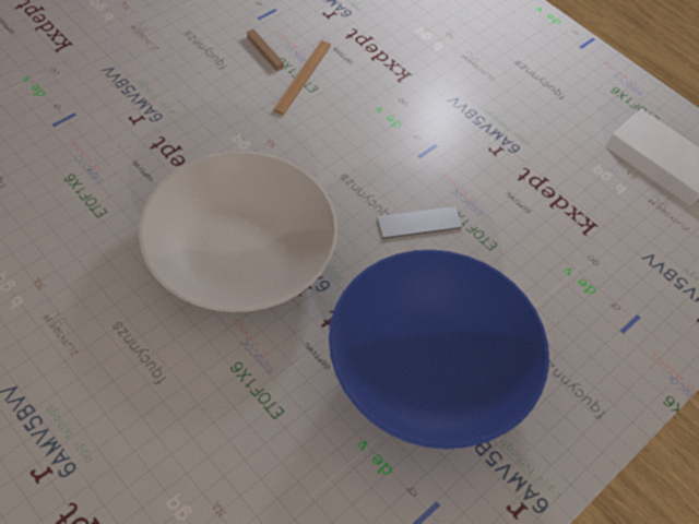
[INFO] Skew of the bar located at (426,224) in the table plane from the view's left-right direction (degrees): 12
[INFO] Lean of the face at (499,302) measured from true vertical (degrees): 28
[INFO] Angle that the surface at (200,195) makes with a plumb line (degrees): 52
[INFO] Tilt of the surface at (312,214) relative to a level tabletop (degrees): 44
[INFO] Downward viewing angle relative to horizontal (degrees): 57
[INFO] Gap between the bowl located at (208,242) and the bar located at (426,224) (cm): 5.7
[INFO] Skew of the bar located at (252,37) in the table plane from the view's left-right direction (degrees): 55
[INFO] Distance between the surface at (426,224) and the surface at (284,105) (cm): 20.5
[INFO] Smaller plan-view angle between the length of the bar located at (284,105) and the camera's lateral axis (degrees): 66
